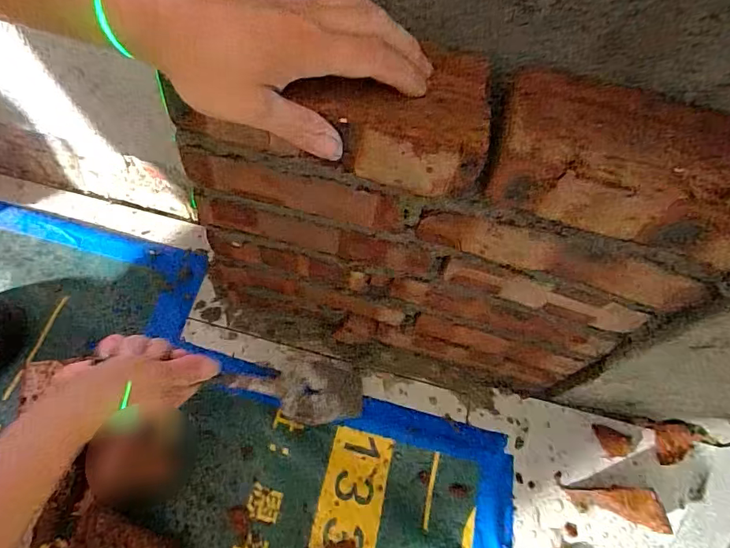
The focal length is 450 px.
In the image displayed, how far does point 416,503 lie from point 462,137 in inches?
15.24

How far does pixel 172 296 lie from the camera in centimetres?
57.4

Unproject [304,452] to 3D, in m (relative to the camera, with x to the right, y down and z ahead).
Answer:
(-0.068, 0.199, 0.499)

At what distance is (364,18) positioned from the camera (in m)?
0.266

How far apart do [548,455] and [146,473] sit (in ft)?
1.446

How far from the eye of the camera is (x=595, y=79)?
32.8 cm

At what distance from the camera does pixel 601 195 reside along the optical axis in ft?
0.951

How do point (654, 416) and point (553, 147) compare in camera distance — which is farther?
point (654, 416)

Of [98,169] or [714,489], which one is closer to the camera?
[714,489]

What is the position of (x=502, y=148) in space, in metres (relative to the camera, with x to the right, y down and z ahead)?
(0.085, -0.079, 0.290)

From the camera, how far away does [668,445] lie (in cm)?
54.0

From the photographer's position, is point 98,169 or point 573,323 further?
point 98,169

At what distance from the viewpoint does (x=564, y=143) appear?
11.62 inches

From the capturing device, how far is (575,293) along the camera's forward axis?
0.380 m

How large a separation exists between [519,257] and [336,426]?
0.943 feet

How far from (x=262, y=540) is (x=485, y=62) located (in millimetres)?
484

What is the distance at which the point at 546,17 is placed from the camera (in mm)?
307

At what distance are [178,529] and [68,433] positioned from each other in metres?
0.189

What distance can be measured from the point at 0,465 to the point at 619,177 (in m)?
0.461

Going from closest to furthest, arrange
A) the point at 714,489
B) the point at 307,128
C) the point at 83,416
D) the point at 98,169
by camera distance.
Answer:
the point at 307,128, the point at 83,416, the point at 714,489, the point at 98,169

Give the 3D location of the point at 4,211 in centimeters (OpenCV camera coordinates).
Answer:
(-51.2, -8.9, 60.3)

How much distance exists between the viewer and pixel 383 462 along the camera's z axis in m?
0.504

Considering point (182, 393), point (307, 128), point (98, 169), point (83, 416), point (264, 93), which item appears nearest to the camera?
point (264, 93)
